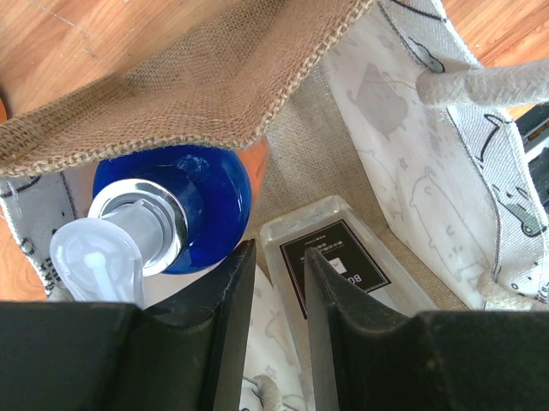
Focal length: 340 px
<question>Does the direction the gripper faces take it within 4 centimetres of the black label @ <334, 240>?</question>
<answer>No</answer>
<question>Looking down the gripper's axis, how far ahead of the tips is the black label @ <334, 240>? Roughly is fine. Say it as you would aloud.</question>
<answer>Five centimetres</answer>
